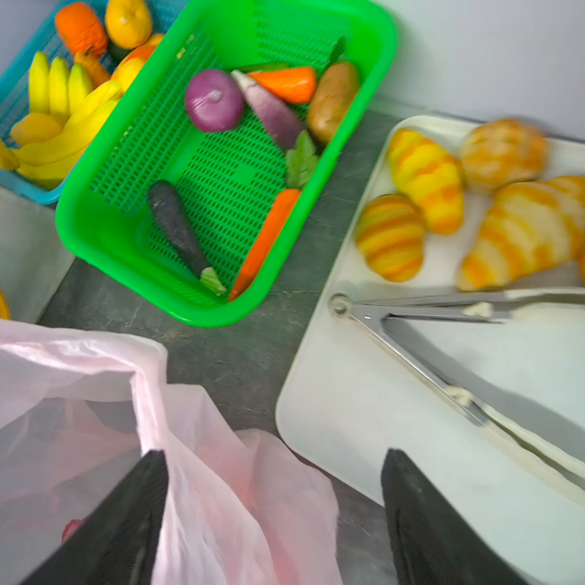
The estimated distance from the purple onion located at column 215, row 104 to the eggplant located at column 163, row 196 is five inches.
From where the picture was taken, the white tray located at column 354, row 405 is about thirteen inches away.
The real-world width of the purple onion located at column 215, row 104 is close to three inches.
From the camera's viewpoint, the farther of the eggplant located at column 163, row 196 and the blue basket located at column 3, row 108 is the blue basket.
